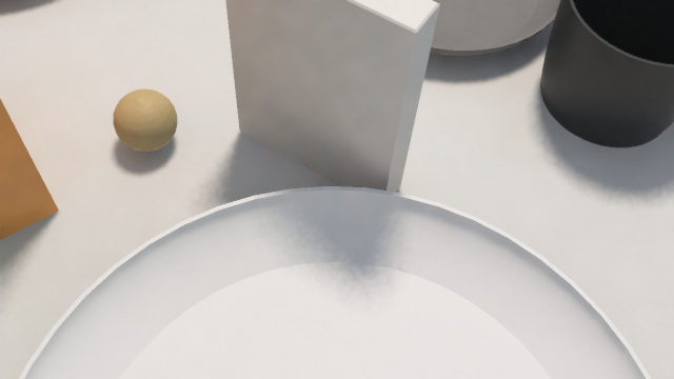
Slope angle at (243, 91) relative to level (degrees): 90
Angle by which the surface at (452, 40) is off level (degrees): 0
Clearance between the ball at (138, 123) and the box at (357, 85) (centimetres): 3.0
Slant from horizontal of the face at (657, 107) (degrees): 86
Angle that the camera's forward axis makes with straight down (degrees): 33
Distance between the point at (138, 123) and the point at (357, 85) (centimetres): 11.6
